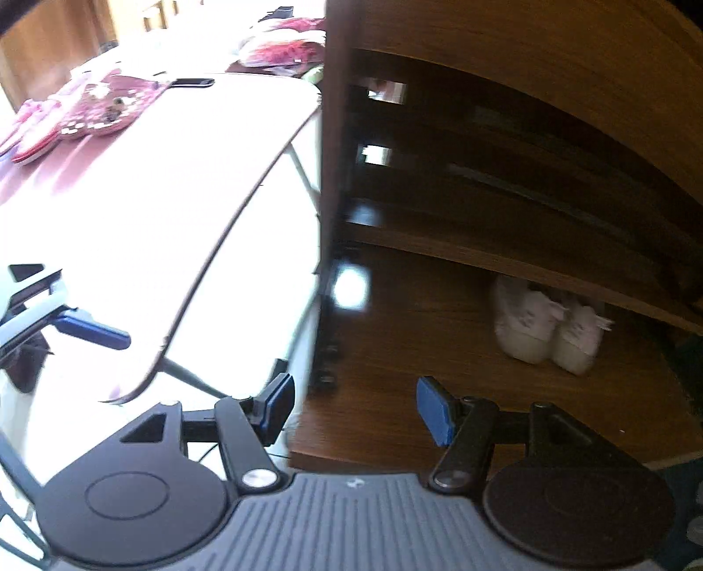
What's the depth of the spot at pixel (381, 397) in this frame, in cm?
Approx. 24.9 cm
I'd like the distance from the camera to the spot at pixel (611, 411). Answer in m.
Approx. 0.268 m
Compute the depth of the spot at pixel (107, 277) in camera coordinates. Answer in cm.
Approx. 20.4 cm
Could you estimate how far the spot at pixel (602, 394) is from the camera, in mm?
Approx. 281 mm
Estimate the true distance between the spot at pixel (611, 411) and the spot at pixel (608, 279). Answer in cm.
Approx. 15.5 cm
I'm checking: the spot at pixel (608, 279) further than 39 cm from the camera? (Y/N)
N
